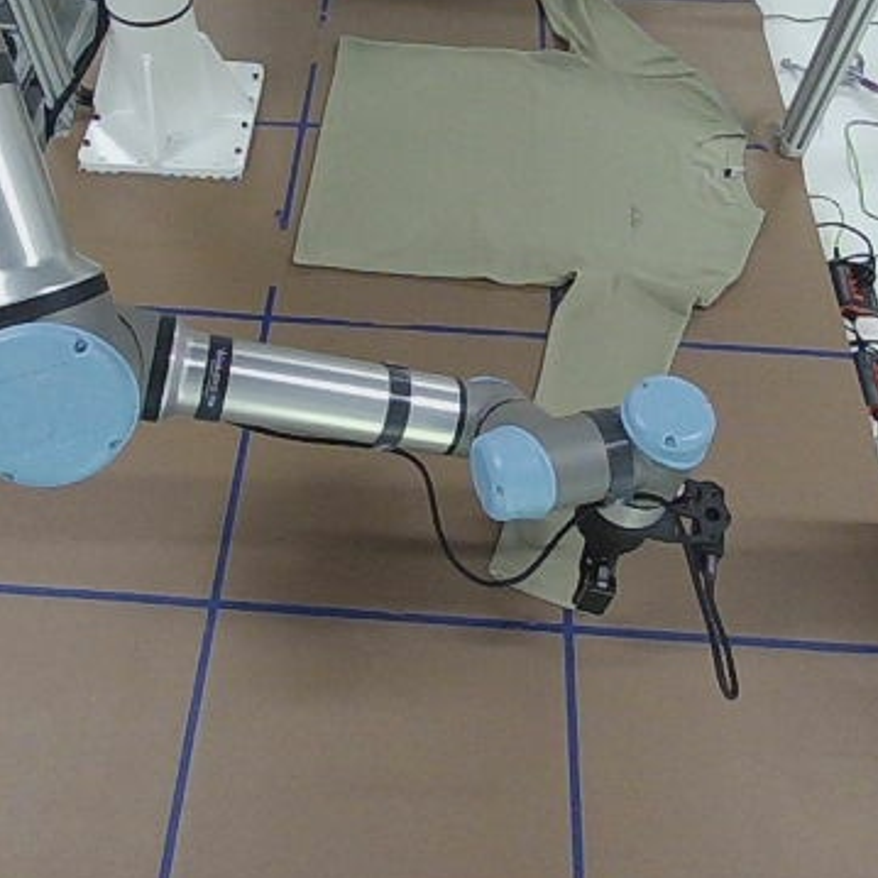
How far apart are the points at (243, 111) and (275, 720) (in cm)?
93.9
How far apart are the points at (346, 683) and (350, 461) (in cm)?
26.8
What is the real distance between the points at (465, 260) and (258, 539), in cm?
51.3
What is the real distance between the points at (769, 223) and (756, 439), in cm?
38.2
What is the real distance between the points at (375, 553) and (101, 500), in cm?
33.9
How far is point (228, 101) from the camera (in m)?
1.45
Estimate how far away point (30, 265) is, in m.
0.59
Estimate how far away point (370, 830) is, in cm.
89.1
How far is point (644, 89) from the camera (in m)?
1.52
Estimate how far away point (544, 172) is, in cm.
141.2
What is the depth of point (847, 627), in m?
1.01
